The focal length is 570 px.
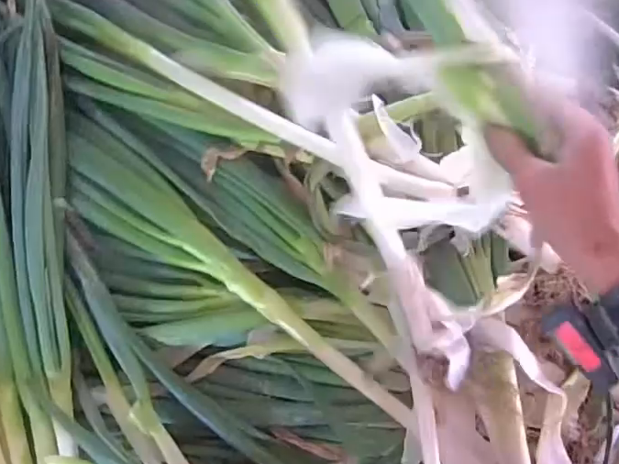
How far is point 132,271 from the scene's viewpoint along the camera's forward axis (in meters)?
0.623

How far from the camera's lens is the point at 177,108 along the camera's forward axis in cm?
60.7

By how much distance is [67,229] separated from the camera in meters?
0.629

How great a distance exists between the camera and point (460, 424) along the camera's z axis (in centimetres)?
56.3

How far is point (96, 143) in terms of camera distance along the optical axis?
64.0 centimetres

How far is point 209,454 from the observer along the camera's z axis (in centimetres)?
64.4

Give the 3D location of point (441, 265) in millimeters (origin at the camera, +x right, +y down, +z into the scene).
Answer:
(134, 33, 561)

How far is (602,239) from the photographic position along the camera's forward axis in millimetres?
318

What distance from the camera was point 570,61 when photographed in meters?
0.736

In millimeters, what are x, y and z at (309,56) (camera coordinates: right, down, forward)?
(0, -150, 464)

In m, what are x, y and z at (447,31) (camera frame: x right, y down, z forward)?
(0.095, -0.140, 0.366)

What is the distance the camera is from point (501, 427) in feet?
1.770
